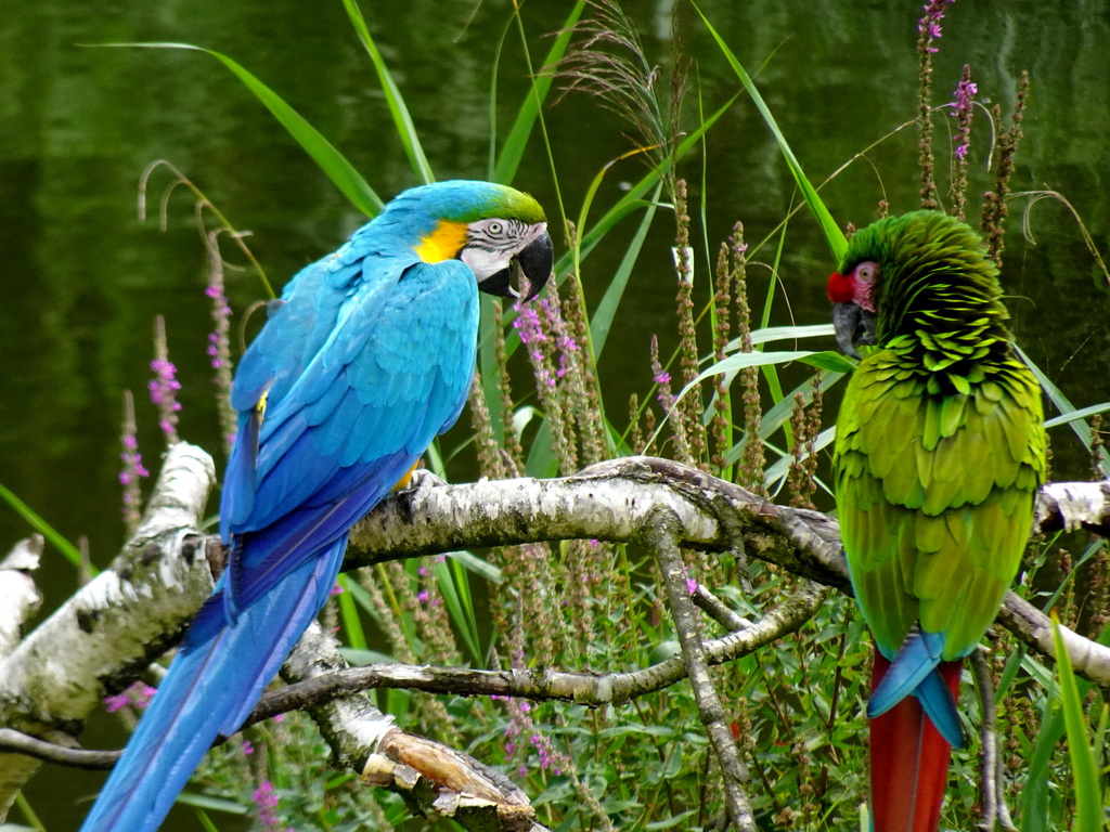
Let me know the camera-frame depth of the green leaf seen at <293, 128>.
1.40 m
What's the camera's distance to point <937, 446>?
1.04 m
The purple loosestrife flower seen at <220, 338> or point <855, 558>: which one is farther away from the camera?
the purple loosestrife flower seen at <220, 338>
